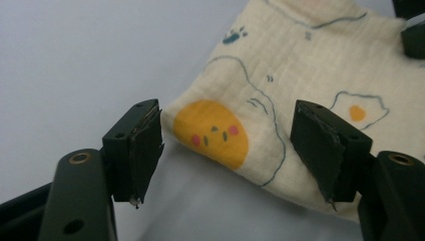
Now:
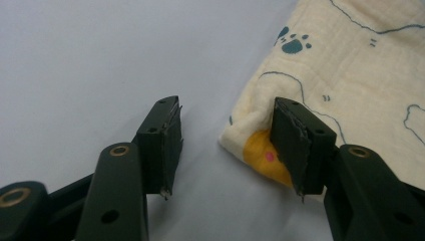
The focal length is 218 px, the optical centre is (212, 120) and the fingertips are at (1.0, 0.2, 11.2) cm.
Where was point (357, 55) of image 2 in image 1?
[294, 48]
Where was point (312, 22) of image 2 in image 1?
[250, 16]
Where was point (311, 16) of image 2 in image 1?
[249, 11]
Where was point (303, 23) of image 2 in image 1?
[242, 17]
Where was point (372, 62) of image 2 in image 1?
[309, 54]
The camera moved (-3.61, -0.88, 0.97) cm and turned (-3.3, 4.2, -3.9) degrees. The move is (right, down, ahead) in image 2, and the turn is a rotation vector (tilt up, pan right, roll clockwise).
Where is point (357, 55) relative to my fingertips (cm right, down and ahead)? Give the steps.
Same point in image 1: (294, 48)
Lens distortion: small
With the camera's turn undone = (294, 48) rotated by (3.3, -4.2, 3.9) degrees = (283, 41)
Parallax in x = 283 - 357 = -74 px
Pixels from centre = 283 - 212 = 71 px
Depth = (focal length × move right - pixels from centre × move ahead) / parallax = (218 × (-3.61) - 71 × 0.97) / (-74) = (-786.98 - 68.87) / (-74) = -855.85 / (-74) = 11.6 cm
Right of the camera = (x - centre x) × depth / focal length = (357 - 212) × 11.6 / 218 = 7.7 cm
Down from the camera = (y - centre y) × depth / focal length = (55 - 120) × 11.6 / 218 = -3.5 cm
Offset = (right, down, depth) - fingertips = (7.7, -3.5, 11.6) - (1.0, 0.2, 11.2) = (6.7, -3.7, 0.4) cm
Is that point where the fingertips would close? no
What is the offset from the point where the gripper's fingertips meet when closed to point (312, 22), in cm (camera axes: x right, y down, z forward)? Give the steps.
Same point in image 1: (250, 16)
Lens distortion: small
With the camera's turn undone = (250, 16) rotated by (3.3, -4.2, 3.9) degrees = (242, 4)
Parallax in x = 242 - 312 = -70 px
Pixels from centre = 242 - 212 = 30 px
Depth = (focal length × move right - pixels from centre × move ahead) / parallax = (218 × (-3.61) - 30 × 0.97) / (-70) = (-786.98 - 29.1) / (-70) = -816.08 / (-70) = 11.7 cm
Right of the camera = (x - centre x) × depth / focal length = (312 - 212) × 11.7 / 218 = 5.4 cm
Down from the camera = (y - centre y) × depth / focal length = (22 - 120) × 11.7 / 218 = -5.3 cm
Offset = (right, down, depth) - fingertips = (5.4, -5.3, 11.7) - (1.0, 0.2, 11.2) = (4.4, -5.5, 0.5) cm
Is that point where the fingertips would close? no
